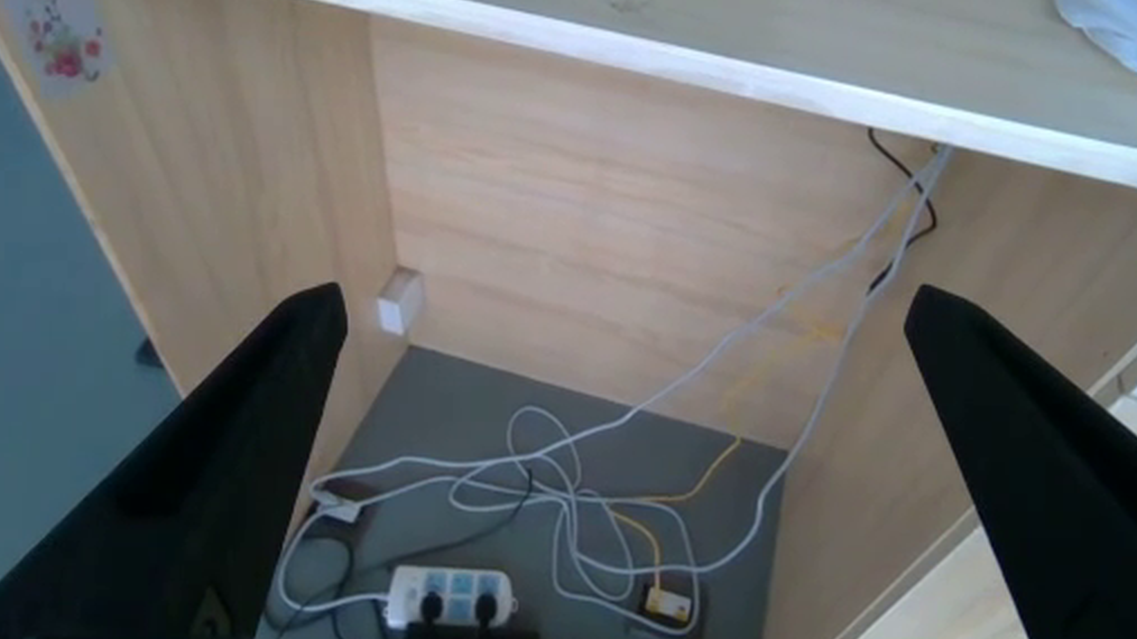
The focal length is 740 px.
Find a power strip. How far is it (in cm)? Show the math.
Position in the image: (449, 590)
Opposite edges: (385, 602), (512, 591)
Span in pixels = √((512 - 385)² + (602 - 591)²) = 127 px
Physical span ≈ 17.7 cm
Distance = focal length × physical span / span in pixels = 740 × 17.7 / 127 = 103.1 cm
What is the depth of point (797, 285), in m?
0.997
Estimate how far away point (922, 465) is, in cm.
67.7
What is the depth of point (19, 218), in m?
1.421
